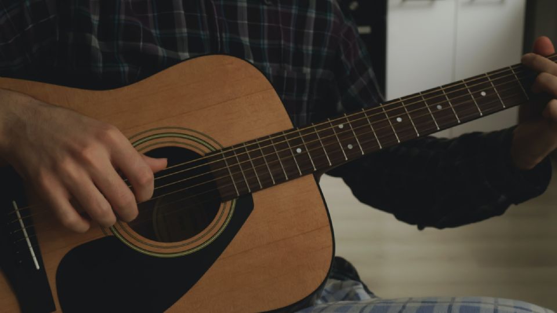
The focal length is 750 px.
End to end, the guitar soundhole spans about 10 cm.
